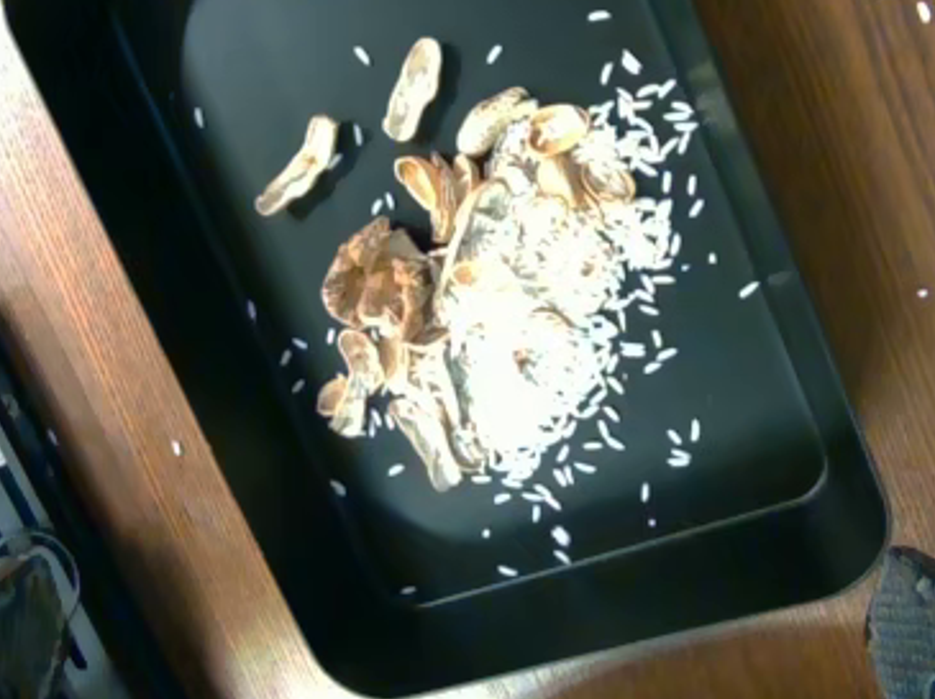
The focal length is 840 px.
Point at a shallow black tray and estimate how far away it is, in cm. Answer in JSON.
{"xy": [183, 6], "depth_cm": 27.9}
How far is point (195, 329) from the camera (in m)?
0.277
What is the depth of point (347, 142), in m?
0.276
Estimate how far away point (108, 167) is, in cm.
26.6
